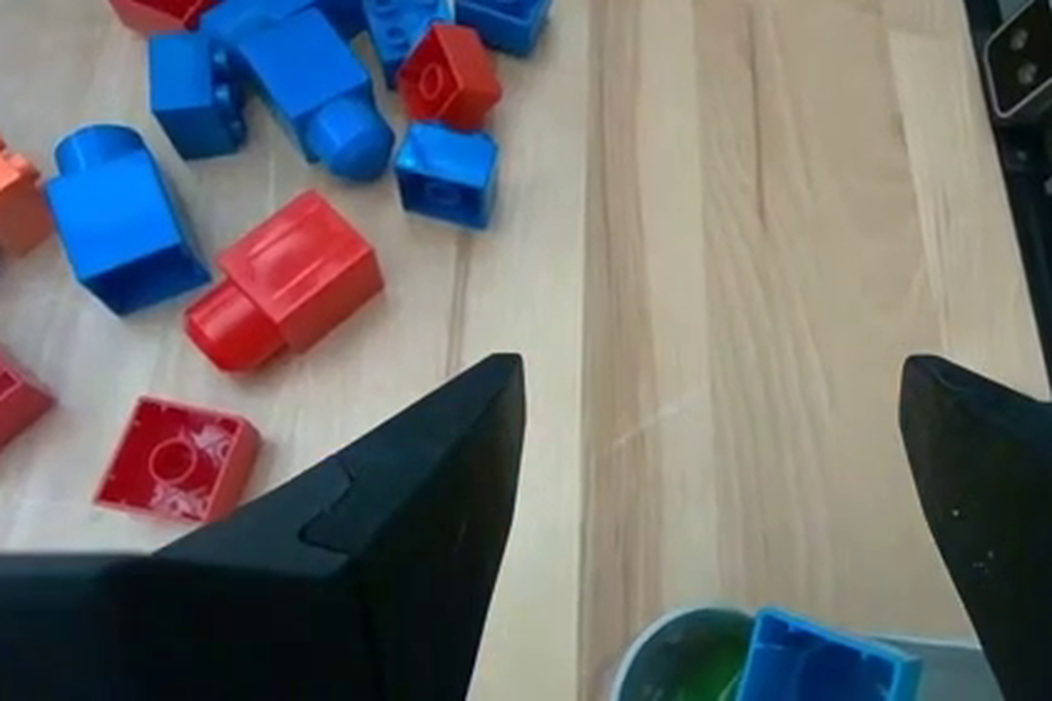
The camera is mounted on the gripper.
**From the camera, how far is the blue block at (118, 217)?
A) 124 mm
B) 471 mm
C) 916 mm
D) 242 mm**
D) 242 mm

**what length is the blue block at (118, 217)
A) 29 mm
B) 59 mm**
B) 59 mm

